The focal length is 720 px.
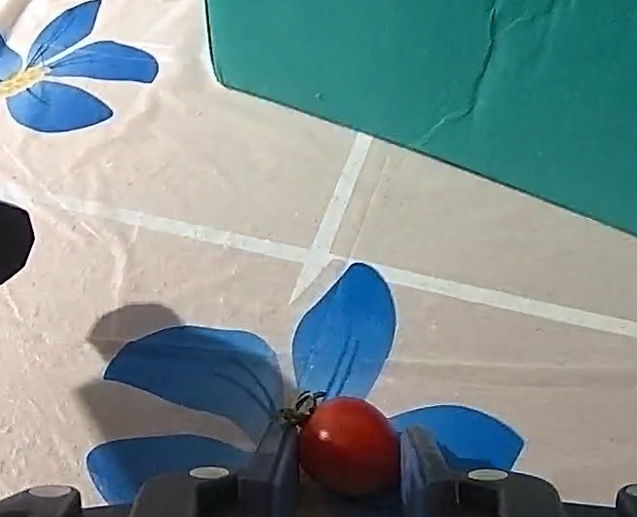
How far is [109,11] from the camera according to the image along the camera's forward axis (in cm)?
31.1

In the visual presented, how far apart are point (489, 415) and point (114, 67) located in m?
0.200

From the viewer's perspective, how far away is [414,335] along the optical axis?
192mm

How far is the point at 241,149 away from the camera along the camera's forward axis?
0.243 metres

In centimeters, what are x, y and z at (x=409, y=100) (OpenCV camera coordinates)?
(2.9, -5.0, 22.6)

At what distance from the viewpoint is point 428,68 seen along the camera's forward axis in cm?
21.4

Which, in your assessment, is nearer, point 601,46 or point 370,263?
point 601,46

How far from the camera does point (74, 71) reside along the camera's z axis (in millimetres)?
278

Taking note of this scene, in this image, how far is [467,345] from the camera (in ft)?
0.624

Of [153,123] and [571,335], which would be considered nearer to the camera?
[571,335]

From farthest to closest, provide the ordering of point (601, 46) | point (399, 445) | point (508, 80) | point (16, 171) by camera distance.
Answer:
1. point (16, 171)
2. point (508, 80)
3. point (601, 46)
4. point (399, 445)

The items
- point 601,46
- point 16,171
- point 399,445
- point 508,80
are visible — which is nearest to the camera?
point 399,445

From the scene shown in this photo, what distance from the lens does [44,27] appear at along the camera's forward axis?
0.997ft

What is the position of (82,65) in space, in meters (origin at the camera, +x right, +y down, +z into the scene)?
(-0.097, -0.079, 0.280)

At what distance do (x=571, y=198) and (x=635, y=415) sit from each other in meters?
0.076

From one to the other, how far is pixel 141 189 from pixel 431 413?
4.65 inches

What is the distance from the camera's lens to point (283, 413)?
176 millimetres

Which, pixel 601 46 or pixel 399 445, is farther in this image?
pixel 601 46

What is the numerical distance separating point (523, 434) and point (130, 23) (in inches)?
9.40

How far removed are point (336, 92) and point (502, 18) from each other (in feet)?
0.229

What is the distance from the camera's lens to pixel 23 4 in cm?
32.0

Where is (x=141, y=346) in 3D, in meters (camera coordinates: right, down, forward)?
(-0.048, 0.023, 0.191)

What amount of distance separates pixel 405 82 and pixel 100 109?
4.52 inches
